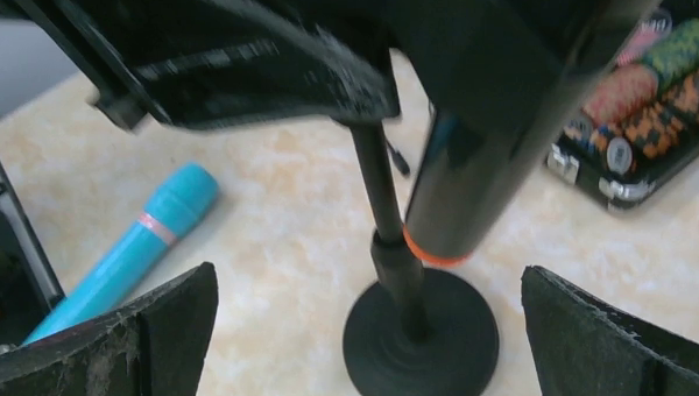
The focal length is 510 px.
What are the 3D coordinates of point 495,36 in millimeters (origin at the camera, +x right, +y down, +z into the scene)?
(28, -31, 95)

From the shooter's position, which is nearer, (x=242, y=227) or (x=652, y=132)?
(x=652, y=132)

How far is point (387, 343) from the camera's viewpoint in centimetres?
35.2

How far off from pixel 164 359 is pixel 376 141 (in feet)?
0.321

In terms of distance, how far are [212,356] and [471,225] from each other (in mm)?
293

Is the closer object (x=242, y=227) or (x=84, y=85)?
(x=242, y=227)

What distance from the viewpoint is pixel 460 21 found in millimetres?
97

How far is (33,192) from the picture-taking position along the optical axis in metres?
0.551

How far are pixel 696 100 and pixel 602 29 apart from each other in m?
0.369

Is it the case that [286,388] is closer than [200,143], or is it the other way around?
[286,388]

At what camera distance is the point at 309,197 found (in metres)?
0.460

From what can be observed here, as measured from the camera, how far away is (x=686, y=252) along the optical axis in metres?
0.349

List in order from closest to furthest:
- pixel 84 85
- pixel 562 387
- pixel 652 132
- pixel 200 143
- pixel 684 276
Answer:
pixel 562 387
pixel 684 276
pixel 652 132
pixel 200 143
pixel 84 85

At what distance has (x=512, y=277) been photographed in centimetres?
37.0

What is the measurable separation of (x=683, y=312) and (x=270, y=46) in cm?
33.5

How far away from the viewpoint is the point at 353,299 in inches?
15.41

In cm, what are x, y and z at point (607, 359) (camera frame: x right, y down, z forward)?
(4.9, 3.0, 9.1)

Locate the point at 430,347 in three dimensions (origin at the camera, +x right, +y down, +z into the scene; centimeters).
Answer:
(5.6, 10.3, 34.3)

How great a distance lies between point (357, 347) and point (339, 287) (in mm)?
58

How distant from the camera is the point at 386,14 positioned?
10.8cm

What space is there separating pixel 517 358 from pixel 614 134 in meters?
0.188

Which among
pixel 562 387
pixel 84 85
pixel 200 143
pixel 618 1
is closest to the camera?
pixel 618 1

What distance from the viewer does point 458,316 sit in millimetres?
352
